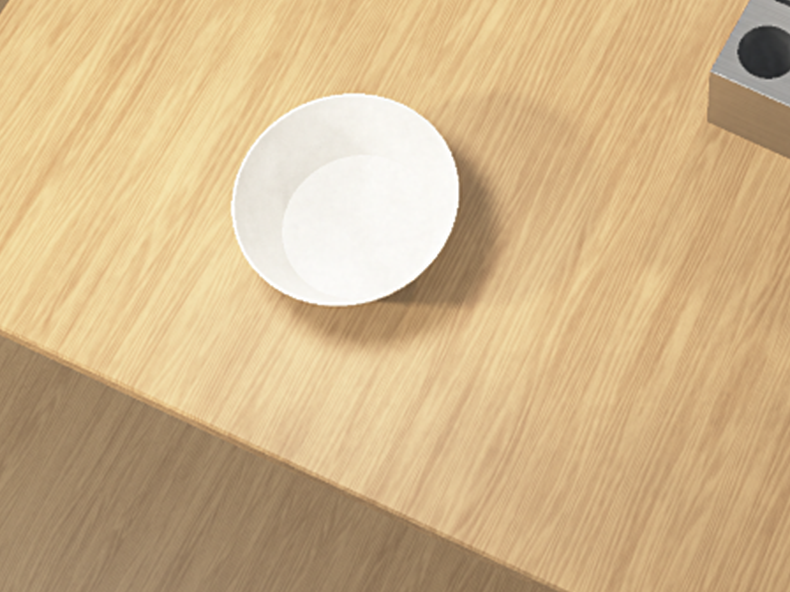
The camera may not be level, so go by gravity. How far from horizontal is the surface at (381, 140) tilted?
66 deg
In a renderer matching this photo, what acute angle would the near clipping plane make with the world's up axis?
69 deg
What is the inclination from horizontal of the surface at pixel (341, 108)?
71 deg
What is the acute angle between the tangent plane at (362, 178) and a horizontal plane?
0 deg
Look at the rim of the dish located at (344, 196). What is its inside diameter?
5.1 in
